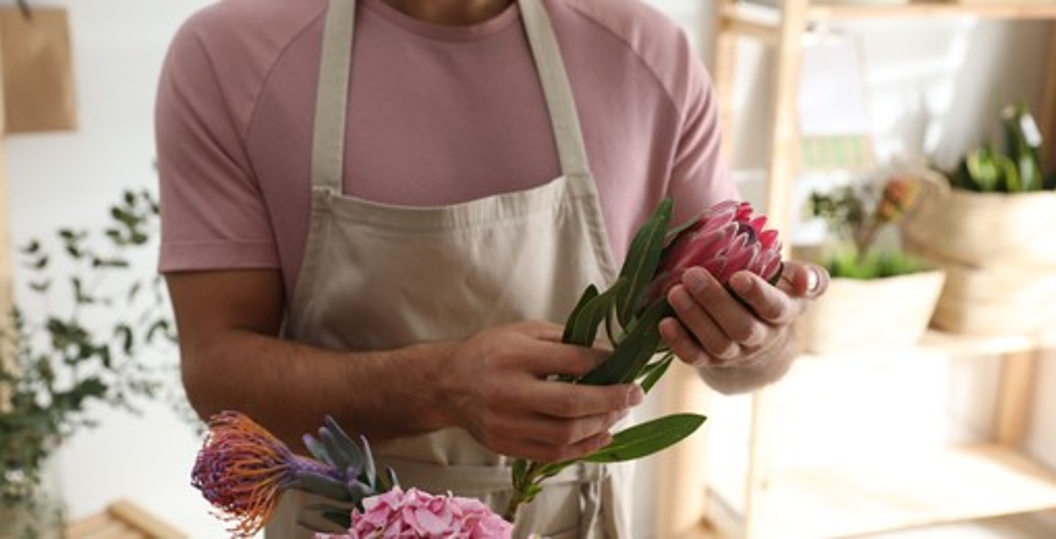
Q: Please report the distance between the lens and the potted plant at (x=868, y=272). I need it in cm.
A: 211.6 centimeters
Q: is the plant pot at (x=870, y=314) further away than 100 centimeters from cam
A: yes
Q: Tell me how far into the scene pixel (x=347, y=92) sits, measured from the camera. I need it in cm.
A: 129.6 centimeters
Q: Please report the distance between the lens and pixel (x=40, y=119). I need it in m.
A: 1.846 meters
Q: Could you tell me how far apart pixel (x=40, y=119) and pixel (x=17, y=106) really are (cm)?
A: 2.6 centimeters
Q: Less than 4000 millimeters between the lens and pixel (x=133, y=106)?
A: yes
